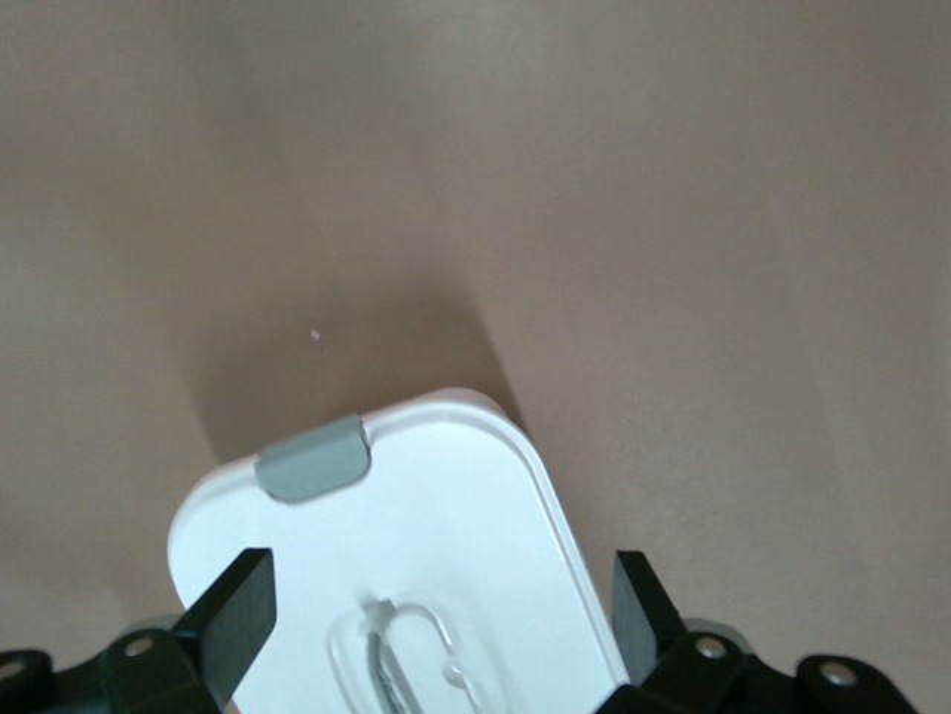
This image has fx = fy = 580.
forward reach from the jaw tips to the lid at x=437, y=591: 16 cm.
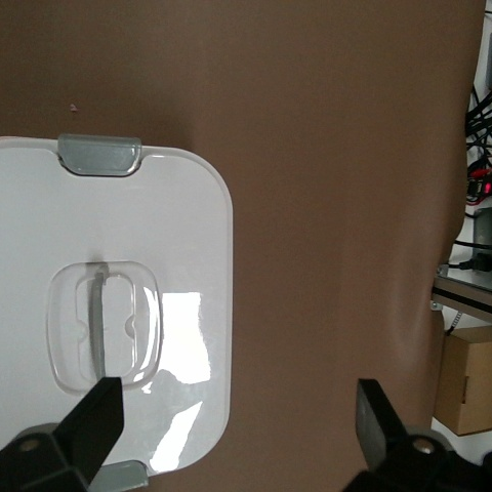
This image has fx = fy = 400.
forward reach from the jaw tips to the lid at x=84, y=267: 18 cm.
